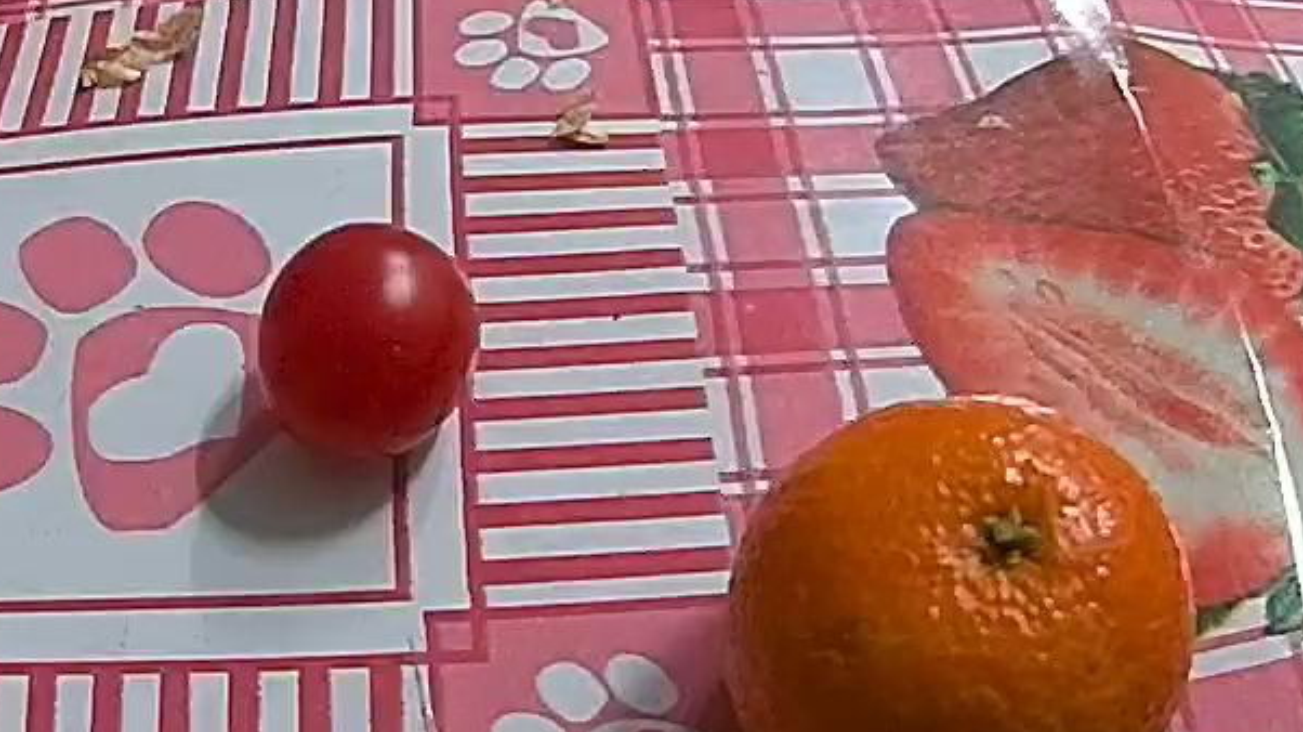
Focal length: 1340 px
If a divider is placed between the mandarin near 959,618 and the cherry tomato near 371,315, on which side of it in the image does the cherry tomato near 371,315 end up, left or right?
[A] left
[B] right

A

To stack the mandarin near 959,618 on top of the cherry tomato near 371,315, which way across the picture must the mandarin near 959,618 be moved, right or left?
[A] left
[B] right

A

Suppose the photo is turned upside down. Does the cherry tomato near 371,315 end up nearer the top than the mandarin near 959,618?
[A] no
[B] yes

A

